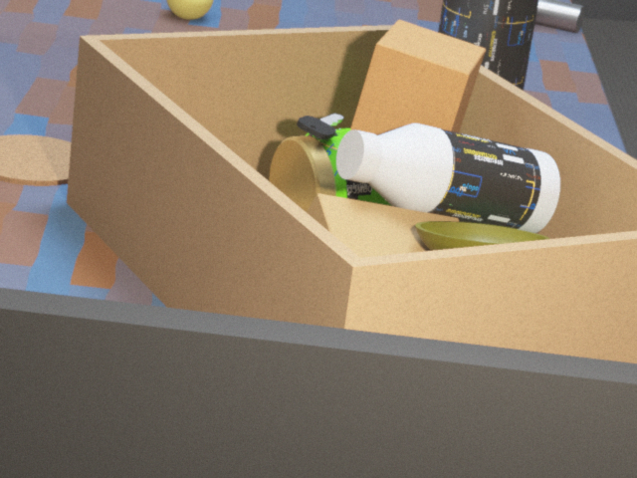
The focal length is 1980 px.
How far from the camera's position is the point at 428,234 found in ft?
3.767

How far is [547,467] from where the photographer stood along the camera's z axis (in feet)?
2.738

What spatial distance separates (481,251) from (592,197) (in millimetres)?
215

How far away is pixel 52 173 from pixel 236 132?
133 millimetres

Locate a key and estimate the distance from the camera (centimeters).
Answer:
(319, 126), 131.1 centimeters

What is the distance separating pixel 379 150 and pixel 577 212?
0.158 m

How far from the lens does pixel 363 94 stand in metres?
1.266

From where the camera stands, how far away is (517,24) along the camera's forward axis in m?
1.565

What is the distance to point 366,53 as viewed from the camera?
1420 millimetres

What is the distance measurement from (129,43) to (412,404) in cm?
56.5

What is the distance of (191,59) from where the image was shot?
1.354 m

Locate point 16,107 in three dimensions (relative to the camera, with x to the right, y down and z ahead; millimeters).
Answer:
(-233, -102, 1529)

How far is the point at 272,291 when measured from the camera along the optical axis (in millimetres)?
1099

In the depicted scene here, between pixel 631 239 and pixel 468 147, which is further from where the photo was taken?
pixel 468 147

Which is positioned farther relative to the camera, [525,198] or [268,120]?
[268,120]

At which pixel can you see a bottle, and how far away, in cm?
[454,175], 119.7 cm

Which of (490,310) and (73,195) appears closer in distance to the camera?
(490,310)

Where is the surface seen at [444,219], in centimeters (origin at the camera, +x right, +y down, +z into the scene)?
(7.7, -1.2, 121.3)

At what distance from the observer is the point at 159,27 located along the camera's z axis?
5.794 ft
